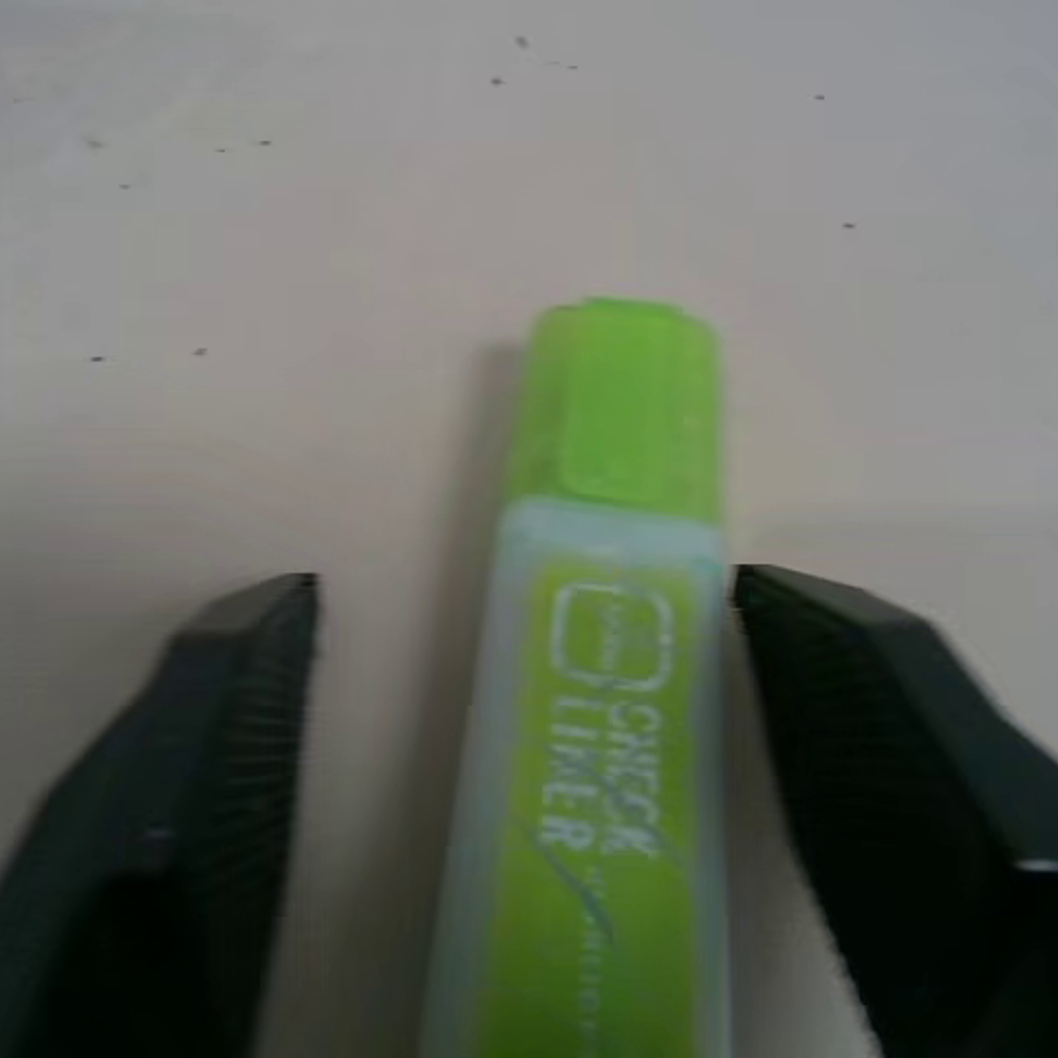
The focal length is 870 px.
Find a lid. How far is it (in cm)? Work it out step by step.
Position in the image: (620, 402)
Opposite edges: (522, 392), (719, 418)
Size in the image = √((719 − 522)² + (418 − 392)²) = 199 px
Real size ≈ 2.6 cm
Distance from the camera = focal length × real size ÷ size in the image = 870 × 2.6 ÷ 199 = 11.4 cm
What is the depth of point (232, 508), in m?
0.126
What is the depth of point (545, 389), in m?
0.113
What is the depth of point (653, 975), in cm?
7.3
